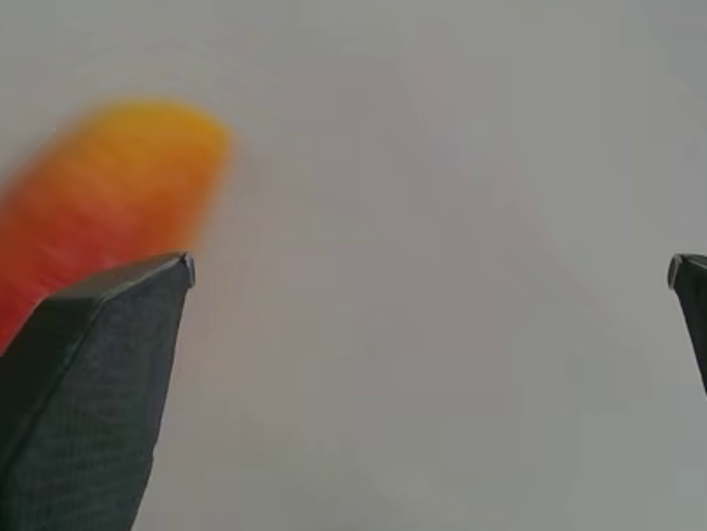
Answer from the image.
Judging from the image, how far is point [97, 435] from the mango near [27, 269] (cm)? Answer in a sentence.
The mango near [27, 269] lies at a distance from point [97, 435] of about 9.7 cm.
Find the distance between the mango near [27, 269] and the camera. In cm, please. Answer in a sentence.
The mango near [27, 269] is at a depth of 15.7 cm.
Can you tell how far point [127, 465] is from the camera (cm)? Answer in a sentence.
In this image, the depth of point [127, 465] is roughly 8.0 cm.
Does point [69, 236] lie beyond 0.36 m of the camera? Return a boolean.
False
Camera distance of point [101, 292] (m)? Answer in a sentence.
The estimated depth of point [101, 292] from the camera is 0.078 m.
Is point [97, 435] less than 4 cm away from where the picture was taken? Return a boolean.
False
